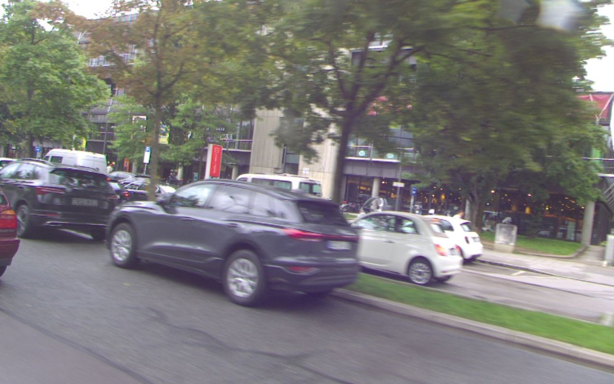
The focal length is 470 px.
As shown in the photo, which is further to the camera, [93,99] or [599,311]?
[93,99]

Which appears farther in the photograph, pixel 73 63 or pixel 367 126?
pixel 73 63

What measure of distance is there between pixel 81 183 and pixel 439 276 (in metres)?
7.86

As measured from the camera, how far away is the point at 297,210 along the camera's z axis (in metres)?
6.41

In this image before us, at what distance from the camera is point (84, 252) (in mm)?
9544

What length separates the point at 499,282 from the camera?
12.2 meters

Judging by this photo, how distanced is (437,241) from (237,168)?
38.3 metres

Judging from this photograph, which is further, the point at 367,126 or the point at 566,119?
the point at 367,126

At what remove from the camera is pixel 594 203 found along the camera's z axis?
2814cm

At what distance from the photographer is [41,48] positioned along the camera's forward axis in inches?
613

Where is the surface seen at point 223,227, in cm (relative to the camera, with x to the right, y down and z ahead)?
(-118, 48, 684)

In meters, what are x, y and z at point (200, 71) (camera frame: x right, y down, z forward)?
(-2.68, -2.94, 12.44)

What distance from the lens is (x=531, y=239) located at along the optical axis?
83.9 ft

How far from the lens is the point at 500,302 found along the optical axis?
899cm

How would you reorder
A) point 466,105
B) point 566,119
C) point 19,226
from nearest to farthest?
point 19,226 → point 466,105 → point 566,119

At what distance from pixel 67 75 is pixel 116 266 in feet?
32.2

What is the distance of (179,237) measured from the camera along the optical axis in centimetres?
740

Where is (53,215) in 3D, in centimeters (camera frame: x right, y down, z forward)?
(-506, 47, 1006)

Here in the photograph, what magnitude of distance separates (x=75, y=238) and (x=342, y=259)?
7.25m

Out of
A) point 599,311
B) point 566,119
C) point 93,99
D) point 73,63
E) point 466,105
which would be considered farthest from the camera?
point 93,99

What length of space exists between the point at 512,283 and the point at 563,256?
8.98 metres

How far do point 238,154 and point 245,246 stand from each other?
39.8 meters

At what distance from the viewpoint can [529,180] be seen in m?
26.0
